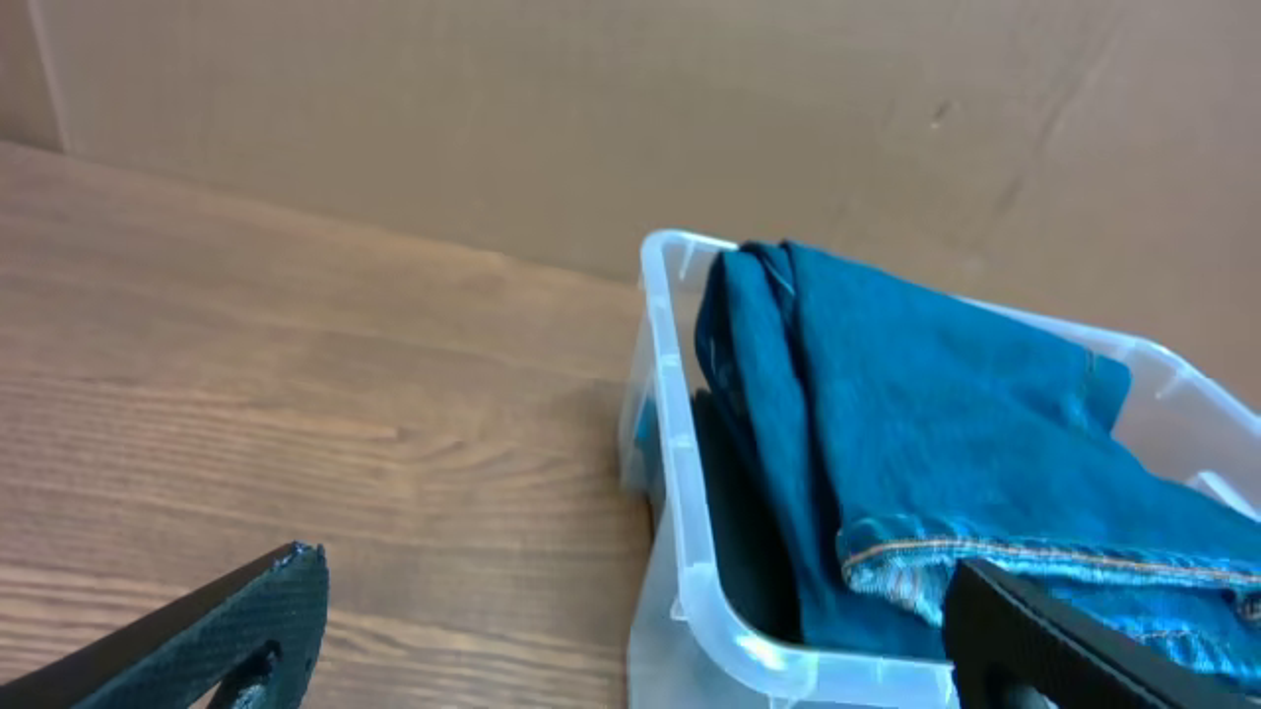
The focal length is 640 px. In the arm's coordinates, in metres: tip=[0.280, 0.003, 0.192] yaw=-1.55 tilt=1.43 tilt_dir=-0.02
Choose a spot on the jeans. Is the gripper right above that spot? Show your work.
Jeans: at (921, 414)
Going straight down, the gripper lands: below the image
Offset right in the image: about 0.148 m
Offset up in the image: about 0.160 m
Image right, in the arm's axes = (cos(yaw), sin(yaw)) = (cos(-1.55), sin(-1.55)) = (0.021, -1.000)
Image up, in the arm's axes = (-sin(yaw), cos(yaw)) = (1.000, 0.021)
Move = offset right * image right + offset up * image up = 0.148 * (0.021, -1.000) + 0.160 * (1.000, 0.021) = (0.163, -0.145) m
New position = tip + move = (0.280, 0.003) + (0.163, -0.145) = (0.443, -0.142) m
Distance to move = sqrt(0.163^2 + (-0.145)^2) = 0.218 m
Lined up (within 0.02 m)? 0.218 >= 0.02, so no
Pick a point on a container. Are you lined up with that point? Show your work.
Container: at (680, 680)
Going straight down, the gripper lands: below the image
Offset right in the image: about 0.061 m
Offset up in the image: about 0.074 m
Image right, in the arm's axes = (cos(yaw), sin(yaw)) = (cos(-1.55), sin(-1.55)) = (0.021, -1.000)
Image up, in the arm's axes = (-sin(yaw), cos(yaw)) = (1.000, 0.021)
Move = offset right * image right + offset up * image up = 0.061 * (0.021, -1.000) + 0.074 * (1.000, 0.021) = (0.075, -0.059) m
New position = tip + move = (0.280, 0.003) + (0.075, -0.059) = (0.355, -0.056) m
Distance to move = sqrt(0.075^2 + (-0.059)^2) = 0.095 m
Lined up (within 0.02 m)? 0.095 >= 0.02, so no
